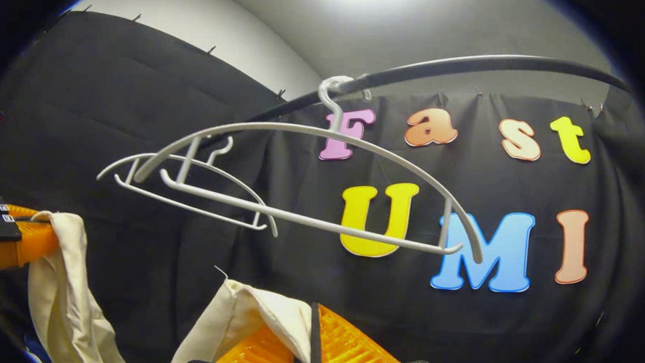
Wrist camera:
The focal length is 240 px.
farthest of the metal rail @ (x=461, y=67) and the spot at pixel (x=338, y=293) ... The spot at pixel (x=338, y=293)
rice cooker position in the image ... Can't see any rice cooker
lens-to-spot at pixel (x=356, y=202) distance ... 916 mm
